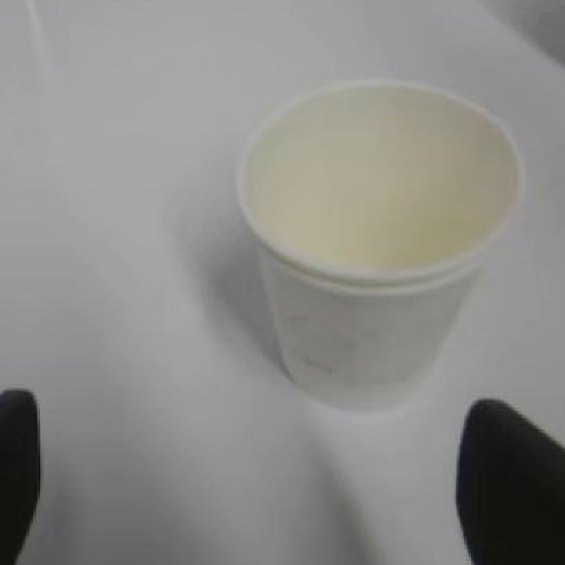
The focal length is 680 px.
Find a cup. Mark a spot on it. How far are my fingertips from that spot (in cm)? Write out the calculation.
Where the fingertips would meet: pixel (255, 426), depth ≈ 12.0 cm
Cup: pixel (379, 188), depth ≈ 21.6 cm
Ahead = object depth - fingertip depth = 21.6 - 12.0 = 9.6 cm
Right of the fingertips ≈ 4.1 cm
Down from the fingertips ≈ -5.1 cm
Distance = √(ahead² + right² + down²) = √(9.6² + 4.1² + (-5.1)²) = 11.6 cm
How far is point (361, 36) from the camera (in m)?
0.357
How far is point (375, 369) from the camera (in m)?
0.185
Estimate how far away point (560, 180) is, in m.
0.275
